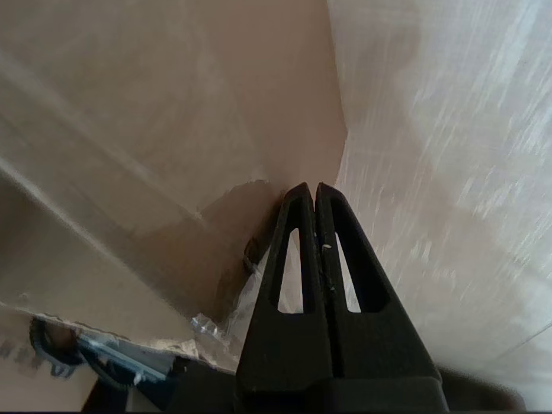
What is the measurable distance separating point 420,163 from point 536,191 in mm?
58

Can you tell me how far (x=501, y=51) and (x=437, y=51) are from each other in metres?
0.022

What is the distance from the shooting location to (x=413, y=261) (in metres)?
0.272

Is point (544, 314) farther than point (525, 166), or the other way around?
point (544, 314)

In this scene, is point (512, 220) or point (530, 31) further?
point (512, 220)

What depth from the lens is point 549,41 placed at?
0.417 feet

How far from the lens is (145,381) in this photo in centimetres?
87.4

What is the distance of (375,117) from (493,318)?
0.744ft

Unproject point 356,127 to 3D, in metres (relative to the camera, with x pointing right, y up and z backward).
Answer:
(0.039, 0.038, -0.184)

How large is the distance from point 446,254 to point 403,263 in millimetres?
34

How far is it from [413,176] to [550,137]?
63 millimetres

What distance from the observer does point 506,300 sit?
0.909ft

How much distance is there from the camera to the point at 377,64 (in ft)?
0.506

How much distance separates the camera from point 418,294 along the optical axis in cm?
31.0

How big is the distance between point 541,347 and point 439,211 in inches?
8.25

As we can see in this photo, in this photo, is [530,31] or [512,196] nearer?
[530,31]

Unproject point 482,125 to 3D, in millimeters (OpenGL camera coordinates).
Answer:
(89, 35, -162)

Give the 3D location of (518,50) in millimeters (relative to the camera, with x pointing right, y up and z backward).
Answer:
(86, 55, -133)

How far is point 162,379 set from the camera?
0.834 meters

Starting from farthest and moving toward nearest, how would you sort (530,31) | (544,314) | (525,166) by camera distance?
1. (544,314)
2. (525,166)
3. (530,31)

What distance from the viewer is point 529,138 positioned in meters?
0.161

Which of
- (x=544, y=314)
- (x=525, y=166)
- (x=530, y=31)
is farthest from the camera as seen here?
(x=544, y=314)

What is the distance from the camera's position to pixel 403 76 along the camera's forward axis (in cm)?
15.5
